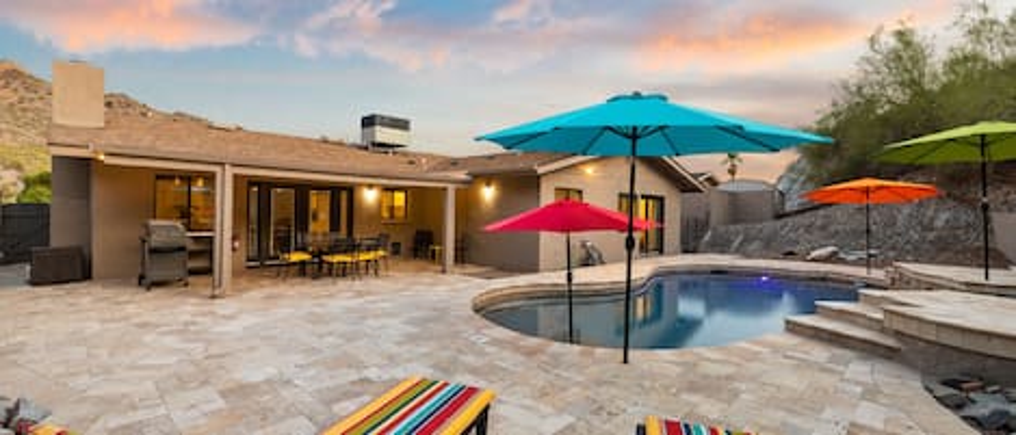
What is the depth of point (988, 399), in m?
3.608
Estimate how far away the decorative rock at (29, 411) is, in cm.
275.0
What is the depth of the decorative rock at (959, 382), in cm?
395.9
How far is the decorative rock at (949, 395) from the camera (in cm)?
370.2
